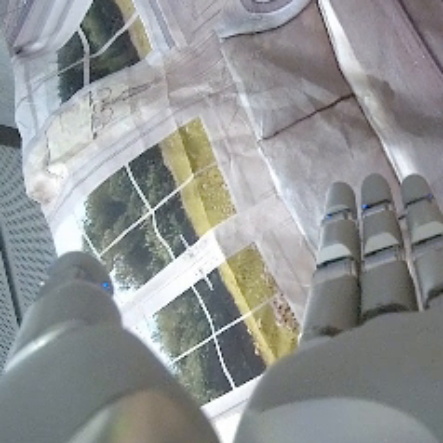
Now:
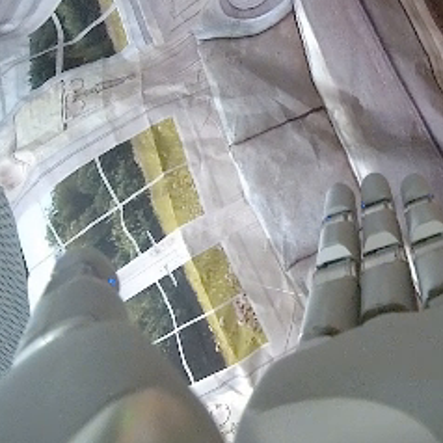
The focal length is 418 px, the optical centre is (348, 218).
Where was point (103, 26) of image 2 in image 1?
[126, 35]
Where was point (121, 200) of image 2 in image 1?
[153, 205]
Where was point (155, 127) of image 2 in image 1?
[182, 129]
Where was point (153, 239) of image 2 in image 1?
[186, 242]
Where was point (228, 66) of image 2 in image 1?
[251, 61]
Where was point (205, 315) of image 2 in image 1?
[243, 317]
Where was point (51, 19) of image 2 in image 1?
[77, 33]
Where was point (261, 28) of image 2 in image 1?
[284, 20]
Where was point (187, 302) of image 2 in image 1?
[223, 305]
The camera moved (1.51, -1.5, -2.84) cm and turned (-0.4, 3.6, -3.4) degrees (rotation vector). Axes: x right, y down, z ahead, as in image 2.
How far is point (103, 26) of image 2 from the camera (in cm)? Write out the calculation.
Same point in image 1: (126, 35)
Lens distortion: small, but non-square pixels can throw off triangulation
Estimated depth: about 73.2 cm
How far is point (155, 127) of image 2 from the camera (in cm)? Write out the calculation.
Same point in image 1: (182, 129)
Lens distortion: small, but non-square pixels can throw off triangulation
Estimated depth: about 61.3 cm
